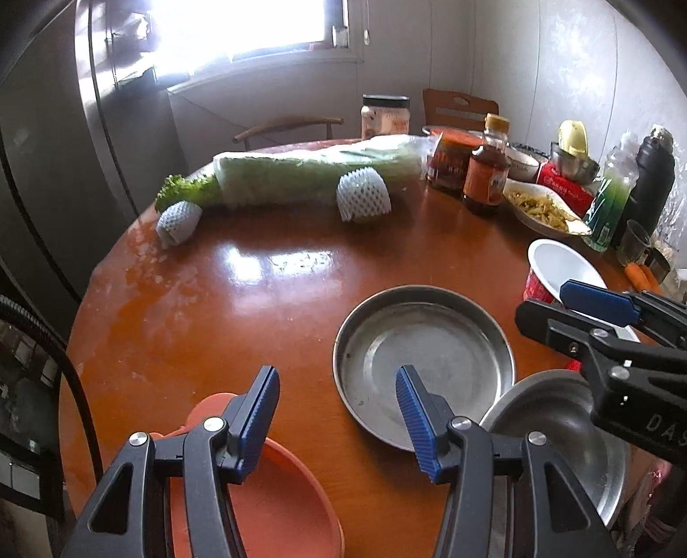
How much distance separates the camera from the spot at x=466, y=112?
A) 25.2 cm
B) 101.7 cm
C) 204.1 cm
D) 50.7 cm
B)
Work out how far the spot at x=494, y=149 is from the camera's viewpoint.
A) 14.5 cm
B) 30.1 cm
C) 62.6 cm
B)
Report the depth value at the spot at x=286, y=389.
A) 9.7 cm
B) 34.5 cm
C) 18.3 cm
C)
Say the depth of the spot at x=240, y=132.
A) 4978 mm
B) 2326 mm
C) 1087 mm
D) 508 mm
C)
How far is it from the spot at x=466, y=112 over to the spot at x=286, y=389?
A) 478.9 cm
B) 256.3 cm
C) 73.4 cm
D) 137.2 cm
D)
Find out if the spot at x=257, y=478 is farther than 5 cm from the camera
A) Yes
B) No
A)
